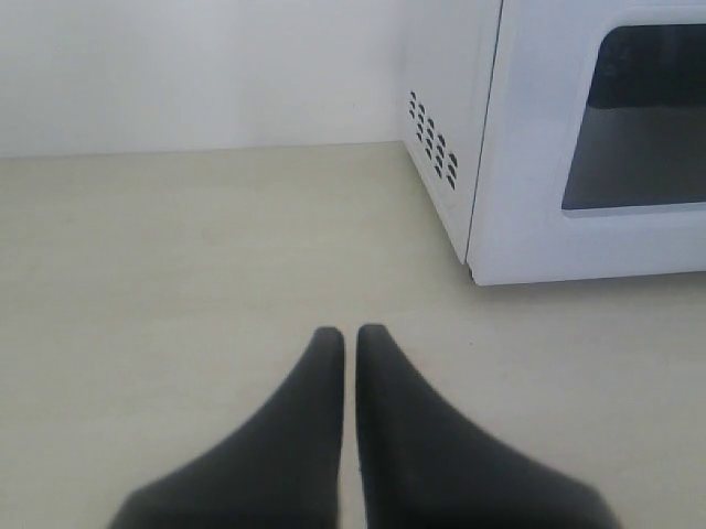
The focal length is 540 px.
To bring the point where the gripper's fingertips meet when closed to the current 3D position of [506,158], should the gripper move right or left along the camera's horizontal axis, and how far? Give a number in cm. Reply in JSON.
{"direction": "right", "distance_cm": 9.4}

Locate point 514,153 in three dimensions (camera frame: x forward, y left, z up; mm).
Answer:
(331, -99, 52)

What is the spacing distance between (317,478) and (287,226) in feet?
1.489

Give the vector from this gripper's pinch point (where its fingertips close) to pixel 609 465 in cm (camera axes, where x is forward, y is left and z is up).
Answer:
(18.1, -14.0, -9.2)

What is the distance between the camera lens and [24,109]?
585 millimetres

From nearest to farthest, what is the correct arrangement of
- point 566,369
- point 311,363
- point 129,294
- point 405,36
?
point 311,363, point 566,369, point 129,294, point 405,36

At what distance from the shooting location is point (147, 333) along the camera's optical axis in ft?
1.276

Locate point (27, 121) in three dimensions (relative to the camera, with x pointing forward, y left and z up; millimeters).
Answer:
(594, 351, 128)

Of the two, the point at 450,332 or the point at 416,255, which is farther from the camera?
the point at 416,255

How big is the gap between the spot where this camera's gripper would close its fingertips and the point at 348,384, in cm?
1.0

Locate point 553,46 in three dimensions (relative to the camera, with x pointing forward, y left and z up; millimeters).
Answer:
(299, -110, 106)

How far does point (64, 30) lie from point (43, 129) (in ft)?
0.381

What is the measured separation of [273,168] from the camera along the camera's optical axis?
610 mm

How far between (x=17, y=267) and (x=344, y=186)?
1.003ft

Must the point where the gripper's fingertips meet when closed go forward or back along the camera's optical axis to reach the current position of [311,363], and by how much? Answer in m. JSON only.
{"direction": "back", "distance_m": 0.022}

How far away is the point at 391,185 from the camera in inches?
22.80

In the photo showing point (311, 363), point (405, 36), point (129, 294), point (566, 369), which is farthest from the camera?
point (405, 36)

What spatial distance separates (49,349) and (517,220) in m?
0.330

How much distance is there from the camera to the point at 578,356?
0.372m

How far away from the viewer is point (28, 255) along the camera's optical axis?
46.6cm

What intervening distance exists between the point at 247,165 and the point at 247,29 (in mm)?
143

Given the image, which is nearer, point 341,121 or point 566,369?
point 566,369

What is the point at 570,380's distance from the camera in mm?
352

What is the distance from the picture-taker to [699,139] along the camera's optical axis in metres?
0.386

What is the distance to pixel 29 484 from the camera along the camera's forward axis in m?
0.292

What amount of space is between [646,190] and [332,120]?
0.354m

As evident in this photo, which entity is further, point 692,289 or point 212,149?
point 212,149
